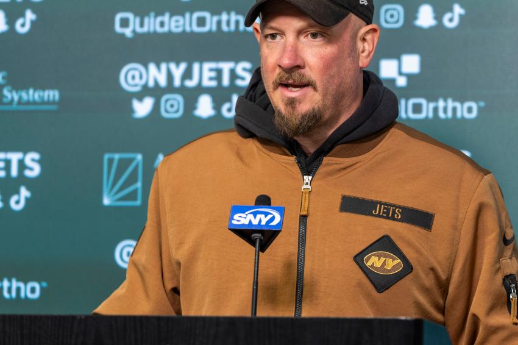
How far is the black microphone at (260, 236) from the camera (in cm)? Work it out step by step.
Edges: (270, 197), (250, 315)
Real span across the view ~ 16.3 cm
Apparent span = sqrt((270 - 250)**2 + (315 - 197)**2) = 120 px
Focal length ~ 3470 px
Distance from the camera = focal length * real span / apparent span = 3470 * 16.3 / 120 = 471.3 cm
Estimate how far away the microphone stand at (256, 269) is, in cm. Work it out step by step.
Edges: (257, 232), (256, 316)
Real span across the view ~ 11.4 cm
Apparent span = sqrt((257 - 256)**2 + (316 - 232)**2) = 84 px
Distance from the camera = focal length * real span / apparent span = 3470 * 11.4 / 84 = 470.9 cm
